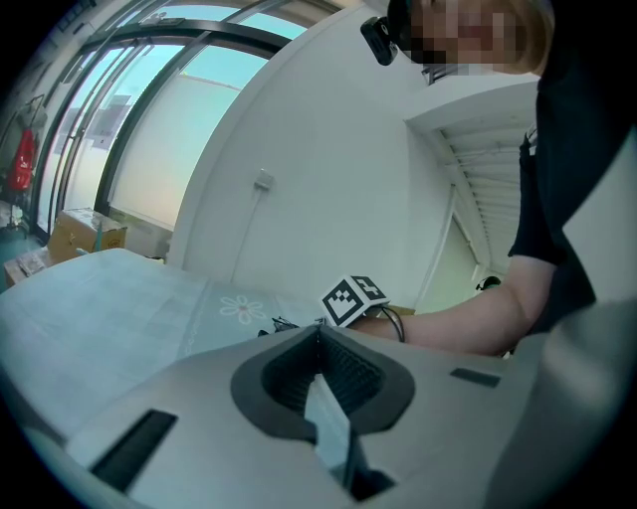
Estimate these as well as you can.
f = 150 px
**Question:** Need the farther of pixel (255,139) and pixel (436,213) from the camera.
A) pixel (255,139)
B) pixel (436,213)
**Answer:** B)

**Question:** Need the farther of pixel (338,303) and pixel (307,121) from the camera.
A) pixel (307,121)
B) pixel (338,303)
**Answer:** A)

**Question:** Need the farther of pixel (297,164) and pixel (413,262) from the camera.
A) pixel (297,164)
B) pixel (413,262)
**Answer:** B)

